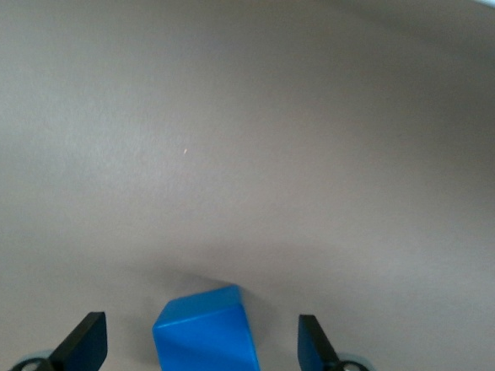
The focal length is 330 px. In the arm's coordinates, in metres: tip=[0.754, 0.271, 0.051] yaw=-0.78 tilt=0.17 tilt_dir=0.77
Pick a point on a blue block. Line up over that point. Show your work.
Blue block: pixel (207, 354)
Spot straight below the gripper: (205, 322)
Error right in the picture ≈ 0.001 m
Error up in the picture ≈ -0.016 m
Picture right, in the arm's axes = (cos(yaw), sin(yaw)) = (cos(-0.78), sin(-0.78)) = (0.711, -0.703)
Picture up, in the arm's axes = (-sin(yaw), cos(yaw)) = (0.703, 0.711)
Move = error right · picture right + error up · picture up = 0.001 · (0.711, -0.703) + (-0.016) · (0.703, 0.711) = (-0.011, -0.012) m
Target = tip + move = (0.754, 0.271) + (-0.011, -0.012) = (0.743, 0.259) m
Distance to move = √((-0.011)² + (-0.012)²) = 0.016 m
Already lined up (within 0.02 m)? 0.016 < 0.02, so yes
